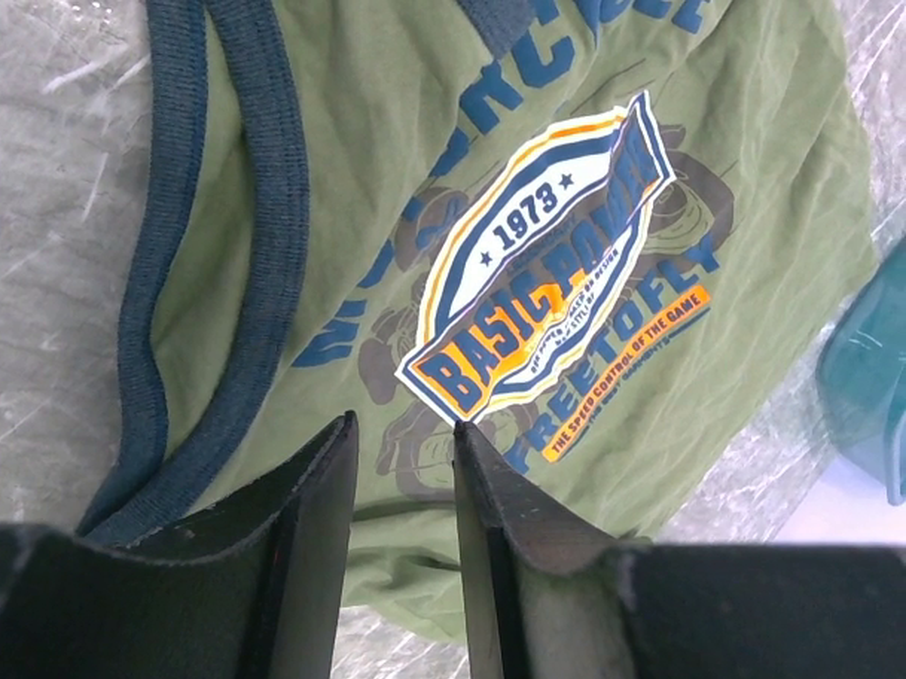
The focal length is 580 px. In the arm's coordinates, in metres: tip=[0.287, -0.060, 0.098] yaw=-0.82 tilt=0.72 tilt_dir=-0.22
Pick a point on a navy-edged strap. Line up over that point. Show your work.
Navy-edged strap: at (246, 23)
Spot straight below the gripper: (298, 338)
Offset right in the picture ≈ -0.002 m
Offset up in the picture ≈ 0.091 m
Picture right, in the arm's axes = (cos(yaw), sin(yaw)) = (cos(-0.82), sin(-0.82)) = (0.682, -0.731)
Picture up, in the arm's axes = (-sin(yaw), cos(yaw)) = (0.731, 0.682)
Move = offset right · picture right + offset up · picture up = -0.002 · (0.682, -0.731) + 0.091 · (0.731, 0.682) = (0.065, 0.064) m
New position = tip + move = (0.287, -0.060) + (0.065, 0.064) = (0.352, 0.004) m
Distance to move = √(0.065² + 0.064²) = 0.091 m
Already lined up (within 0.02 m)? 0.091 ≥ 0.02, so no
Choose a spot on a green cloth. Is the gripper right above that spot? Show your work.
Green cloth: at (656, 390)
Spot straight below the gripper: (298, 338)
Offset right in the picture ≈ 0.239 m
Offset up in the picture ≈ -0.108 m
Picture right, in the arm's axes = (cos(yaw), sin(yaw)) = (cos(-0.82), sin(-0.82)) = (0.682, -0.731)
Picture up, in the arm's axes = (-sin(yaw), cos(yaw)) = (0.731, 0.682)
Move = offset right · picture right + offset up · picture up = 0.239 · (0.682, -0.731) + (-0.108) · (0.731, 0.682) = (0.084, -0.248) m
New position = tip + move = (0.287, -0.060) + (0.084, -0.248) = (0.371, -0.308) m
Distance to move = √(0.084² + (-0.248)²) = 0.262 m
Lined up (within 0.02 m)? 0.262 ≥ 0.02, so no
